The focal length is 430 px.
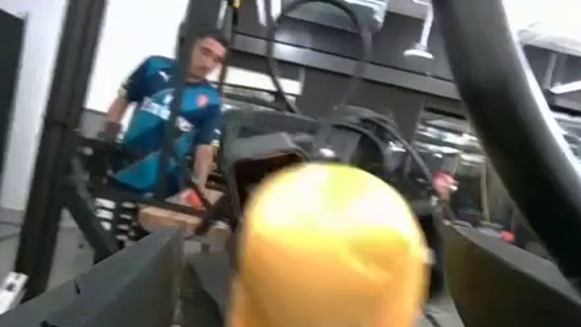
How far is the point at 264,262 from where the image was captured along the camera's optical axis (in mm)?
100

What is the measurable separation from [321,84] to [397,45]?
725 millimetres

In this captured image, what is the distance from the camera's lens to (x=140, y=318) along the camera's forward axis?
3.08 inches

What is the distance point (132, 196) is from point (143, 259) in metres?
1.60

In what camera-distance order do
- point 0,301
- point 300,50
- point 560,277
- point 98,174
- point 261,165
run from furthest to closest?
1. point 300,50
2. point 98,174
3. point 0,301
4. point 261,165
5. point 560,277

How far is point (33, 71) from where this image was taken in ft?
11.03

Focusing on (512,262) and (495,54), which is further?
(512,262)

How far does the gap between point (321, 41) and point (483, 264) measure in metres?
3.84

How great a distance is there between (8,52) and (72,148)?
336.5cm

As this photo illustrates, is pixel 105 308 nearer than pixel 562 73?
Yes

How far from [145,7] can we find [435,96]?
2565 millimetres

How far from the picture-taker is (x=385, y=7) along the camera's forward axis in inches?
137.54

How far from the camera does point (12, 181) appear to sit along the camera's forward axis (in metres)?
3.46

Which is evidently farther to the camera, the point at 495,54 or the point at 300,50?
the point at 300,50

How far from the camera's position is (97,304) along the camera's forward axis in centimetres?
6.5

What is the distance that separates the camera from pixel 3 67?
124.20 inches

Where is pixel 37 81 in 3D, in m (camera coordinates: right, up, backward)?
(-2.037, 0.658, -3.377)

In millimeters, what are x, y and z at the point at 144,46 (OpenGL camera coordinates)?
(-1219, 977, -3546)

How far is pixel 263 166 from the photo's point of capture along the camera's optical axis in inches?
9.63

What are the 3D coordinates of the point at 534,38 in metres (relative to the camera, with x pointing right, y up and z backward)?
(2.252, 1.152, -3.973)

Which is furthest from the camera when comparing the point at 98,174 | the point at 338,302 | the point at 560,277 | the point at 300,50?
the point at 300,50

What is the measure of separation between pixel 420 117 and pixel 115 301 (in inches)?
153.15

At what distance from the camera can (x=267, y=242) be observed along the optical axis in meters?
0.10
